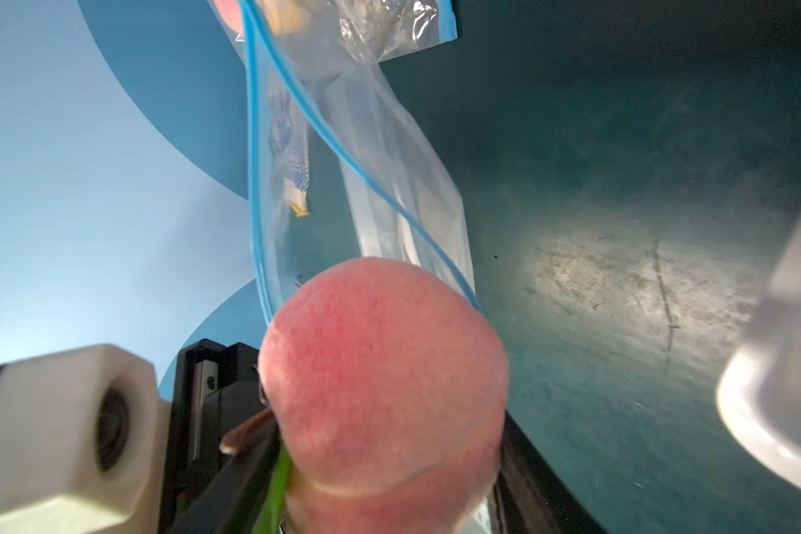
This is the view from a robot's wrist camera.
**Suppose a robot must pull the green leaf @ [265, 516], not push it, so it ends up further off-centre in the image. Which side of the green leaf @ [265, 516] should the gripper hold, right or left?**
left

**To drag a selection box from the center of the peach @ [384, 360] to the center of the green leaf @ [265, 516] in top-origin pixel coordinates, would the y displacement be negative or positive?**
positive

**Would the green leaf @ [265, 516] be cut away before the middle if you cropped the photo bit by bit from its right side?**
no

